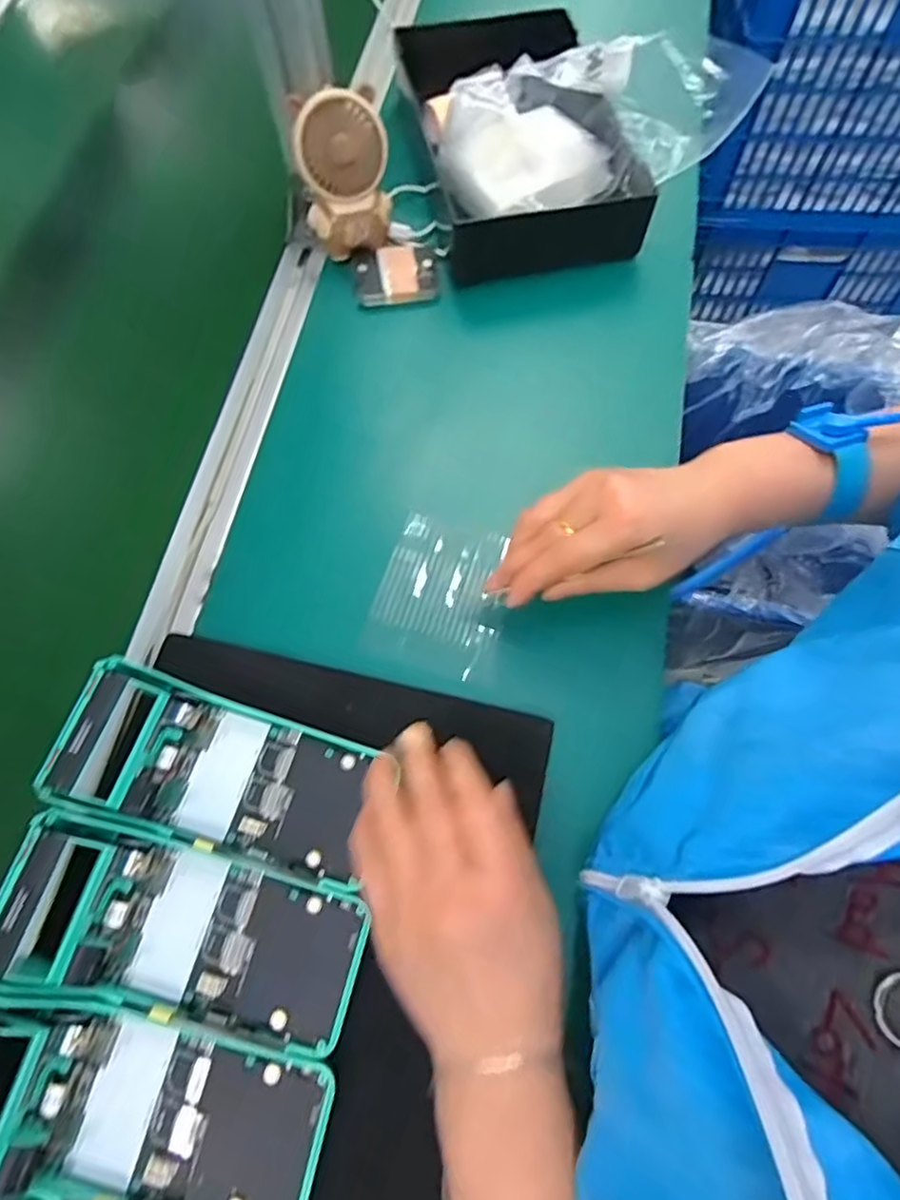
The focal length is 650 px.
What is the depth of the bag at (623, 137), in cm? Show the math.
Endpoints: (437, 146), (770, 78)
Real size ~ 26.2 cm
Size in the image = sqrt((770 - 437)**2 + (146 - 78)**2) = 340 px
Depth = focal length * real size / size in the image = 650 * 26.2 / 340 = 50.1 cm
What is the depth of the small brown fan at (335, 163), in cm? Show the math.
Endpoints: (335, 86), (342, 261)
Real size ~ 13.5 cm
Size in the image = sqrt((342 - 335)**2 + (261 - 86)**2) = 175 px
Depth = focal length * real size / size in the image = 650 * 13.5 / 175 = 50.1 cm
